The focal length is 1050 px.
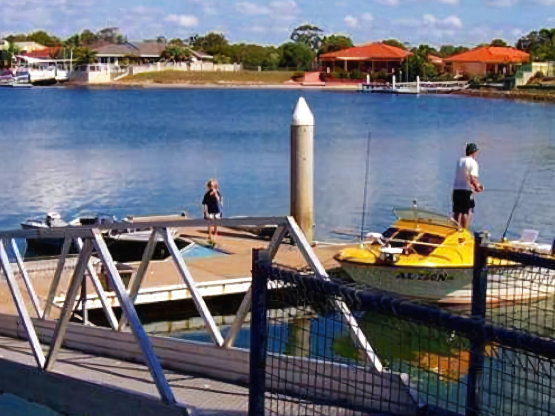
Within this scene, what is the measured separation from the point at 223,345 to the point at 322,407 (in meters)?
1.99

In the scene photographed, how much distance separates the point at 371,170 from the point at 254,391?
4295 cm

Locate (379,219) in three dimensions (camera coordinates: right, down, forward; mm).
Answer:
(3141, 360, 32280)

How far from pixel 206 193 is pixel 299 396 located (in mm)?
15874

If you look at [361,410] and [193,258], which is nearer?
[361,410]

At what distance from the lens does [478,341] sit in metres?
5.77

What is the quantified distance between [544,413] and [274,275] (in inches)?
206

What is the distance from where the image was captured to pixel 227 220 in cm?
985

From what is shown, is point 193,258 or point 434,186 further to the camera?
point 434,186

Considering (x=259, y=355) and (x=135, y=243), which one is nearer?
(x=259, y=355)

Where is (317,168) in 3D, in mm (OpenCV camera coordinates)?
(1860, -1845, 48434)

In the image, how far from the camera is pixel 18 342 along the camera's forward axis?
11462mm

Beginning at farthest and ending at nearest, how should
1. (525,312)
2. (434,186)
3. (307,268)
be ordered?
(434,186) → (525,312) → (307,268)

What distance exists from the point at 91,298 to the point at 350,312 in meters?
9.77

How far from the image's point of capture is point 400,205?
36.5 m

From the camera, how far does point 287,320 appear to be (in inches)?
347

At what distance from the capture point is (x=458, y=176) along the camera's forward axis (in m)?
19.3

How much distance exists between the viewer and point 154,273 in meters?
18.7

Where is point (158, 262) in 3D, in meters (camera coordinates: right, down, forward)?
(-2.26, 1.03, 19.72)

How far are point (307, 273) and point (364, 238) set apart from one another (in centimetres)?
1448

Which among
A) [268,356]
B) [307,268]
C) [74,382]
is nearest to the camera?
[268,356]

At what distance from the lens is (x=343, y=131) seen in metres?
74.6

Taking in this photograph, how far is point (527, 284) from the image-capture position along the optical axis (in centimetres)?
1396
